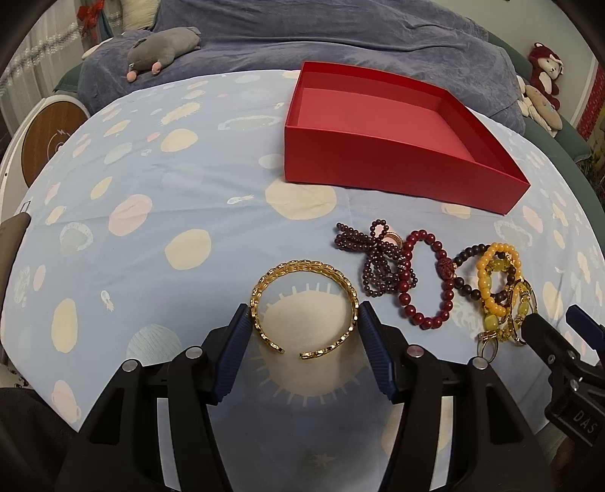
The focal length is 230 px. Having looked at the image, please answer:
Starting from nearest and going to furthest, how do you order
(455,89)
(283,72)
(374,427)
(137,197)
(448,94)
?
(374,427) < (137,197) < (448,94) < (283,72) < (455,89)

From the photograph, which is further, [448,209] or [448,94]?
[448,94]

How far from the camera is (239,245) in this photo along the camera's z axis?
0.487ft

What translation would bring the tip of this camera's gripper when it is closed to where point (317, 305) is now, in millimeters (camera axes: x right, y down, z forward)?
(9, -1, -1)

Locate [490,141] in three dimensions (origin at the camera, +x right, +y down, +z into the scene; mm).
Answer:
(230, -127, 193)

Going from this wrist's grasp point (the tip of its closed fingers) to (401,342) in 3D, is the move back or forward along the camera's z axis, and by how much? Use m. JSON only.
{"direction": "back", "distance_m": 0.049}

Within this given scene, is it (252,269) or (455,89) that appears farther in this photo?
(455,89)

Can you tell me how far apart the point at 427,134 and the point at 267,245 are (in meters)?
0.257

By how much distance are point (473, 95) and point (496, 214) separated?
3.170 ft

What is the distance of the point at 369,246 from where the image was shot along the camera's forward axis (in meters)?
0.144

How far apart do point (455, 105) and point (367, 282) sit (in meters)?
0.329

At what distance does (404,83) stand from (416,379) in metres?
0.381

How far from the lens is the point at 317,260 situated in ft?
0.476

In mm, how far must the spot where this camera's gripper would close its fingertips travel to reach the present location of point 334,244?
47

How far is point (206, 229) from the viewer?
15.4cm

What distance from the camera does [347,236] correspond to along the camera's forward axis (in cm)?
14.7

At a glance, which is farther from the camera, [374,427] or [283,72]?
[283,72]

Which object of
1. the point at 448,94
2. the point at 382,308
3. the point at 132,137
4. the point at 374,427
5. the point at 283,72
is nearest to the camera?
the point at 374,427

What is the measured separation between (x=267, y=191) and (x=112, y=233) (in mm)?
141

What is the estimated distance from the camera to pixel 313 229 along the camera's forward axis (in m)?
0.158

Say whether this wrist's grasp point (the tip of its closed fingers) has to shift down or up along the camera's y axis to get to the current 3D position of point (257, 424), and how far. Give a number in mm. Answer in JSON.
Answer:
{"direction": "down", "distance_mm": 56}

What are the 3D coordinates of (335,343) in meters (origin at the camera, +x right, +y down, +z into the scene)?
(0.017, 0.052, 0.115)

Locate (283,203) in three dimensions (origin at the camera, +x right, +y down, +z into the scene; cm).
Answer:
(-1.4, -3.1, 16.9)

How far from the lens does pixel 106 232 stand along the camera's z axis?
0.148 meters

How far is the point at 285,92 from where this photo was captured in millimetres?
293

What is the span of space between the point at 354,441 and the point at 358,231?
0.437 feet

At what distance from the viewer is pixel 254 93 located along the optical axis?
0.292 meters
